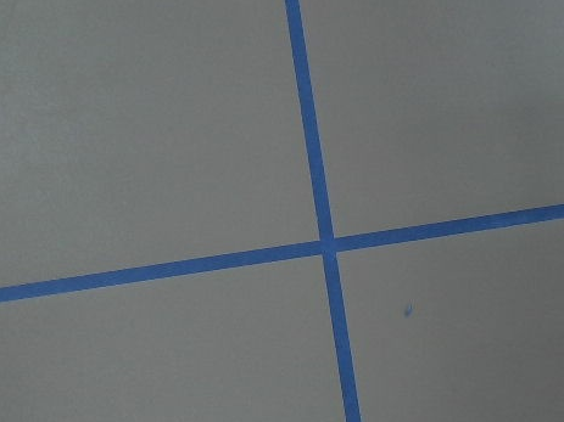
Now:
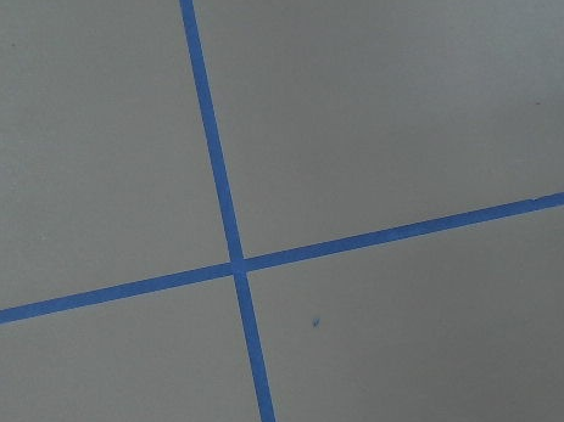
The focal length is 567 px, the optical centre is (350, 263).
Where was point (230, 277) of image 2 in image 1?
[319, 257]
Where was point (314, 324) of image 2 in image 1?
[406, 312]
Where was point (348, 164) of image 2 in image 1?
[453, 141]
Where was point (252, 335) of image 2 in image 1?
[339, 320]
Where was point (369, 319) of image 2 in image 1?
[466, 311]
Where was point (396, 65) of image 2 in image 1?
[512, 32]
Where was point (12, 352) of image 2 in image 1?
[88, 320]
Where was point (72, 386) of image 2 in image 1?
[149, 360]
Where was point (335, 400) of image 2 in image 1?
[424, 396]
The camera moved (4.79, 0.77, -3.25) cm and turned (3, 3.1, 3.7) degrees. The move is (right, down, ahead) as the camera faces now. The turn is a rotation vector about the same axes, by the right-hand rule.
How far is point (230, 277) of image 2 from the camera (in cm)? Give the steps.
Same point in image 1: (319, 257)
Lens distortion: small
Without the rotation = (319, 257) rotated by (-3, -3.1, -3.7) degrees = (289, 290)
Shift in x = 289 - 230 = 59 px
Pixels from centre = 289 - 350 = -61 px
Depth = (focal length × move right - pixels from centre × move ahead) / shift = (567 × 4.79 - (-61) × (-3.25)) / 59 = (2715.93 - 198.25) / 59 = 2517.68 / 59 = 42.7 cm
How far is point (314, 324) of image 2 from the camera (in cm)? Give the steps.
Same point in image 1: (406, 312)
Lens distortion: small
Without the rotation = (406, 312) rotated by (-3, -3.1, -3.7) degrees = (379, 339)
Shift in x = 379 - 314 = 65 px
Pixels from centre = 379 - 350 = 29 px
Depth = (focal length × move right - pixels from centre × move ahead) / shift = (567 × 4.79 - 29 × (-3.25)) / 65 = (2715.93 - (-94.25)) / 65 = 2810.18 / 65 = 43.2 cm
